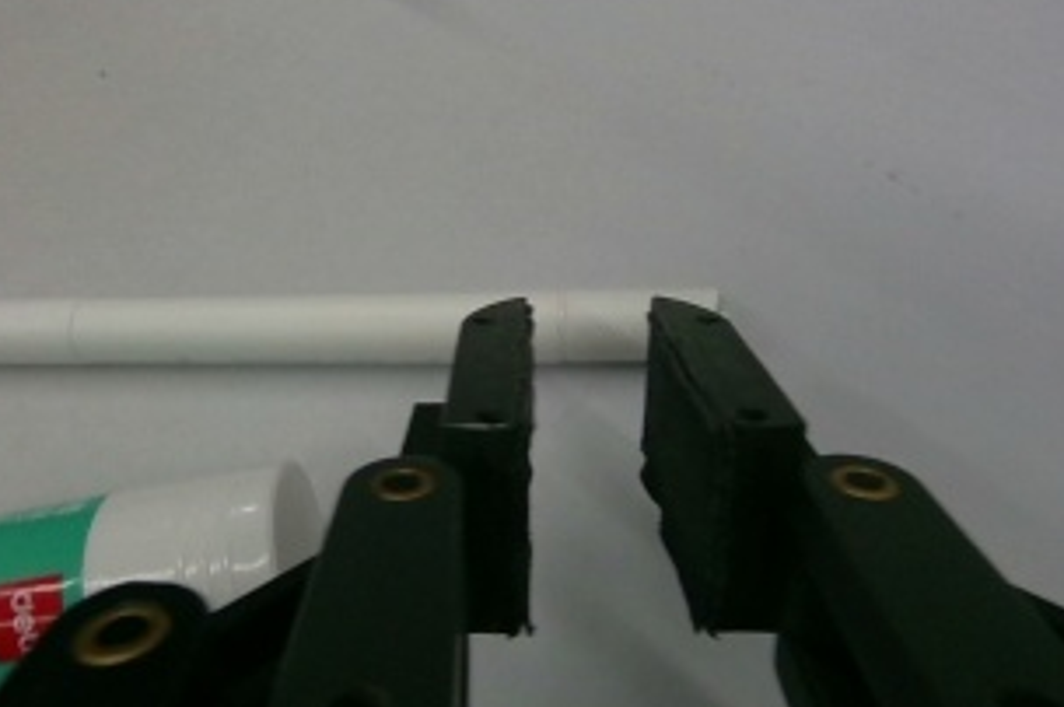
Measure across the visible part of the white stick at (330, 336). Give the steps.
True size ≈ 1.2 cm
Edges: (330, 299), (330, 362)
Size in pixels = 362 - 299 = 63 px
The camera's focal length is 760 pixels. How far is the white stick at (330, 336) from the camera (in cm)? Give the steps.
Distance = focal length × true size / size in pixels = 760 × 1.2 / 63 = 14.5 cm
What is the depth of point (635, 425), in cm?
13.1
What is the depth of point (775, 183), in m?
0.158
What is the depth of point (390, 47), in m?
0.193
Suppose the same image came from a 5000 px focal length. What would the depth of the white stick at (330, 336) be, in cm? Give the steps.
Distance = focal length × true size / size in pixels = 5000 × 1.2 / 63 = 95.2 cm
